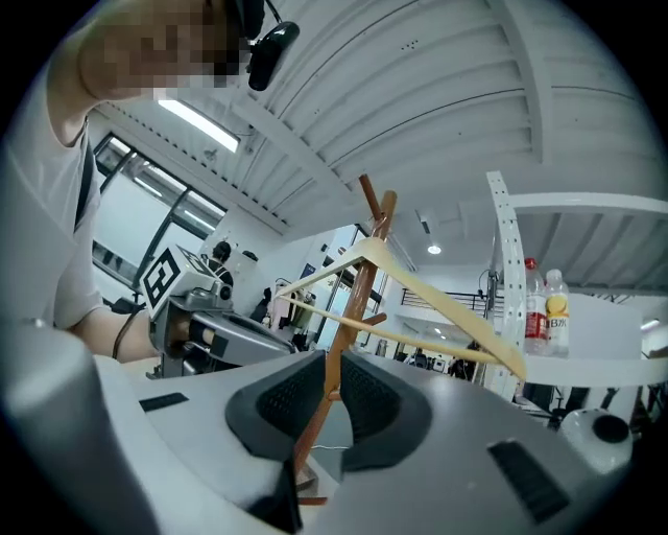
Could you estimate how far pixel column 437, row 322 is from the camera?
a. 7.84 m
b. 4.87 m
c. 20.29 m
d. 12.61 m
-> b. 4.87 m
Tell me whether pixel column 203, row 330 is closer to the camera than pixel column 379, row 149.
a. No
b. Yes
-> b. Yes
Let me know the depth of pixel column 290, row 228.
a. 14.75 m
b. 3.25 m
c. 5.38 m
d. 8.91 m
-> b. 3.25 m
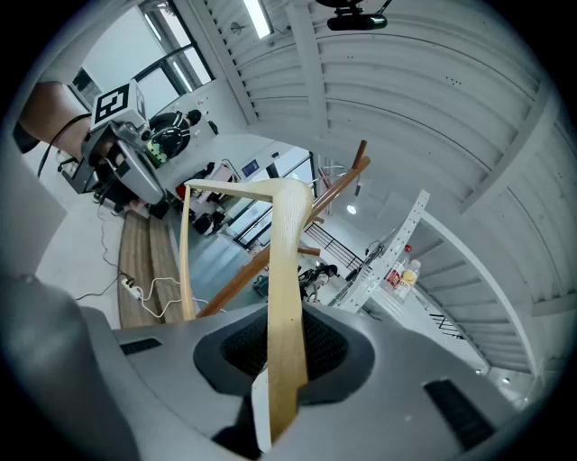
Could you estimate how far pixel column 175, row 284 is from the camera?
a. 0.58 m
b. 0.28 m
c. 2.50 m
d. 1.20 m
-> d. 1.20 m
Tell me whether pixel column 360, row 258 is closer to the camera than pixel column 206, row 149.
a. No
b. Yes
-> a. No
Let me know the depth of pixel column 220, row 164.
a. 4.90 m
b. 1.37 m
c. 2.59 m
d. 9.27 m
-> c. 2.59 m
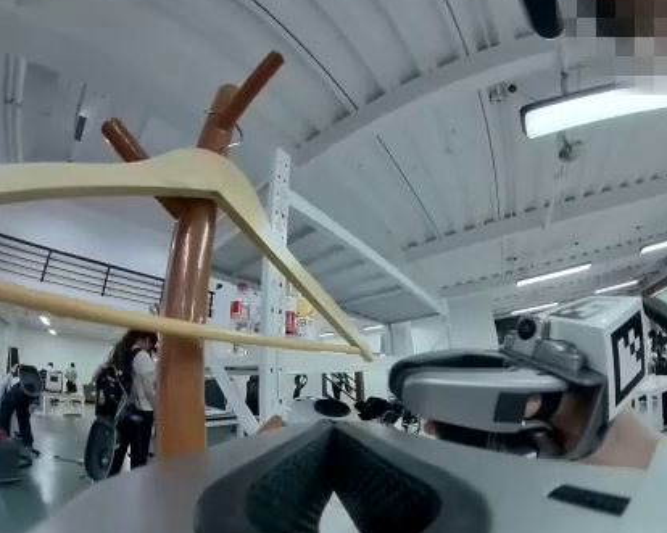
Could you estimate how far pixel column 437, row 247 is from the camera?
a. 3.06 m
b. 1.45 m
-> a. 3.06 m
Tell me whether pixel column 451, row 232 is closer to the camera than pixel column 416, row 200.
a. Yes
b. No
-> b. No
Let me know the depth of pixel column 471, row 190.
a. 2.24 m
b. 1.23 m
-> a. 2.24 m
